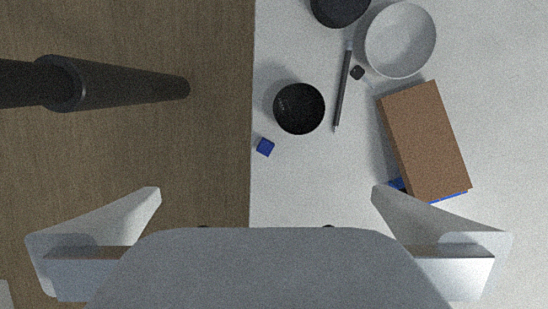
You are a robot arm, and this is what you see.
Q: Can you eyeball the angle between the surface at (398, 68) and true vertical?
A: 49°
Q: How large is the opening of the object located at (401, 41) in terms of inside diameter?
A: 4 inches
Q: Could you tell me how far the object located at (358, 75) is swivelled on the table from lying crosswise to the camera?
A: 39°
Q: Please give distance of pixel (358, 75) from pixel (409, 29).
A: 4 inches
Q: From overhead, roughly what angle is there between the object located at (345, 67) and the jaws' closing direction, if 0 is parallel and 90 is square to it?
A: 84°
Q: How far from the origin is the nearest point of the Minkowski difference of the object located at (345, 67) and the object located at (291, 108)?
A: 1 inch
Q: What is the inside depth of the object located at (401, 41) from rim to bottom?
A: 1 inch
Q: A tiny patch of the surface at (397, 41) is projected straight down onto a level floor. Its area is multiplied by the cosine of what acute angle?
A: 0°
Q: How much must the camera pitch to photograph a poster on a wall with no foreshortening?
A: 76°
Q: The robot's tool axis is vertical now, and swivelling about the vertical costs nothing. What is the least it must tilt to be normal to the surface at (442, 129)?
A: 15°
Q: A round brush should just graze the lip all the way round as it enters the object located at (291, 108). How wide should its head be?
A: 3 inches
